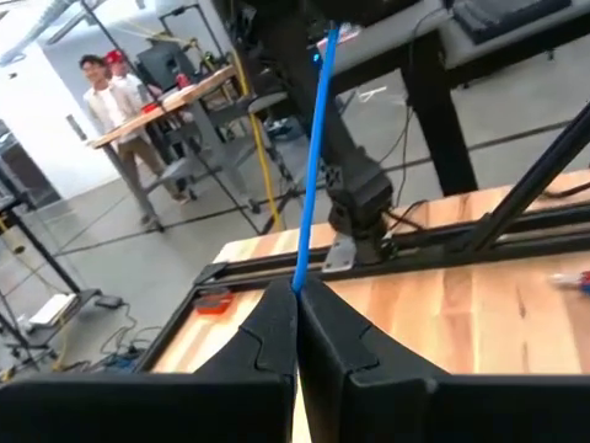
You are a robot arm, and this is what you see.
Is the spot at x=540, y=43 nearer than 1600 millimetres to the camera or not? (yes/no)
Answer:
Yes.
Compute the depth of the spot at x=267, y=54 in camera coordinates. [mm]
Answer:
Roughly 484 millimetres.
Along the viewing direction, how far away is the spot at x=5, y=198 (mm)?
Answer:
Roughly 2205 millimetres.
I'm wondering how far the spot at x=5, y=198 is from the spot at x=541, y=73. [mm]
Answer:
Roughly 3442 millimetres.
